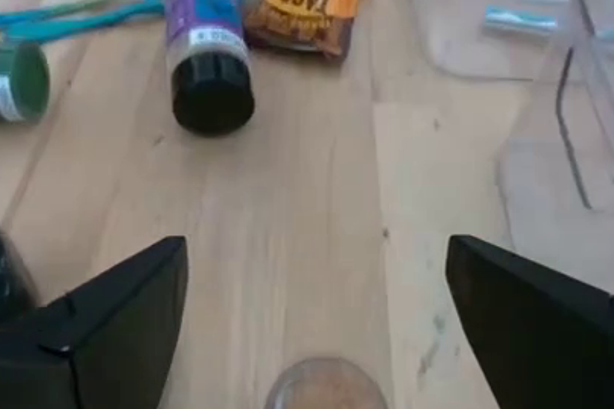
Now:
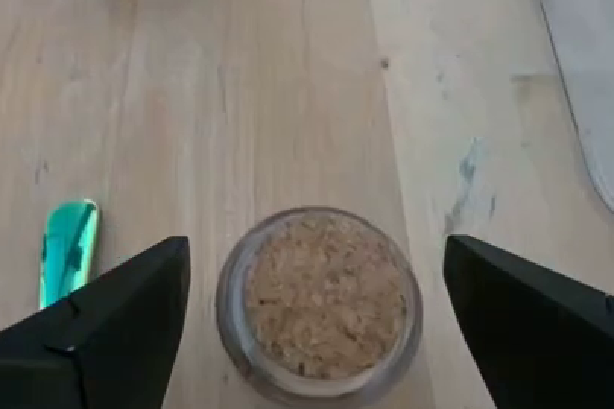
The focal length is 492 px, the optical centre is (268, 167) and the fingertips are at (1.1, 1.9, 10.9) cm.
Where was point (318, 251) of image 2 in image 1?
[328, 393]
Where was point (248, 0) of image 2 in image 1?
[288, 173]
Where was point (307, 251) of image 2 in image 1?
[322, 393]
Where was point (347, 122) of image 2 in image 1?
[354, 279]
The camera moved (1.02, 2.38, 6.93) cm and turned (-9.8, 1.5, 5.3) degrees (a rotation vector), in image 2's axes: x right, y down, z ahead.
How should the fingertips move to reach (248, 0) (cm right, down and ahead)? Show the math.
Same point in image 1: (288, 173)
Lens distortion: small
Without the rotation = (288, 173) rotated by (9.8, -1.5, -5.3) degrees = (272, 87)
Disparity in y = 87 - 0 = 87 px
Pixels from centre = 87 - 167 = -80 px
Depth = (focal length * move down - pixels from centre * move ahead) / disparity = (492 * 2.38 - (-80) * 6.93) / 87 = (1170.96 - (-554.4)) / 87 = 1725.36 / 87 = 19.8 cm
Right of the camera = (x - centre x) * depth / focal length = (248 - 268) * 19.8 / 492 = -0.8 cm
Down from the camera = (y - centre y) * depth / focal length = (0 - 167) * 19.8 / 492 = -6.7 cm
From the fingertips = (right, down, depth) - fingertips = (-0.8, -6.7, 19.8) - (1.1, 1.9, 10.9) = (-1.9, -8.6, 8.9) cm
Would closing now pinch that exact spot? no
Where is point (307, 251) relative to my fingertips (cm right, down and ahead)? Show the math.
Same point in image 1: (322, 393)
Lens distortion: too large to triangulate
Depth ~ 9.1 cm
Right of the camera = (x - centre x) * depth / focal length = (307 - 268) * 9.1 / 492 = 0.7 cm
Down from the camera = (y - centre y) * depth / focal length = (251 - 167) * 9.1 / 492 = 1.6 cm
From the fingertips = (right, down, depth) - fingertips = (0.7, 1.6, 9.1) - (1.1, 1.9, 10.9) = (-0.4, -0.3, -1.8) cm
Would closing now pinch that exact spot? yes
